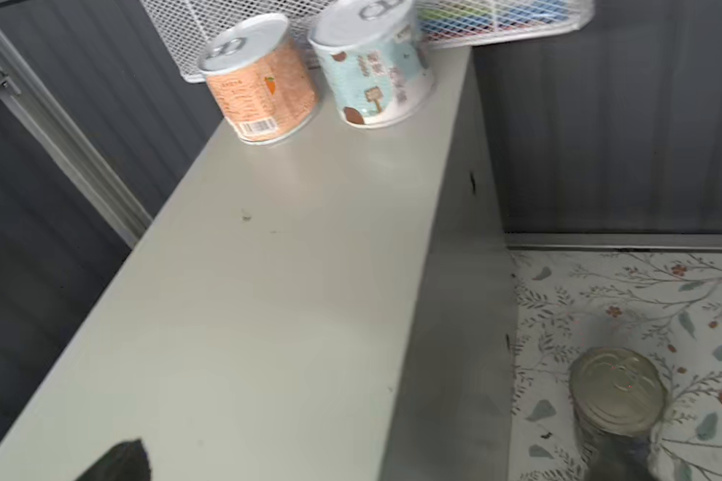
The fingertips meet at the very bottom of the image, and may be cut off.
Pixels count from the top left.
the dark can near x=618, y=391 depth along approach from the gripper tips - 0.23m.
lateral correction for the dark can near x=618, y=391 - 0.21m to the right.
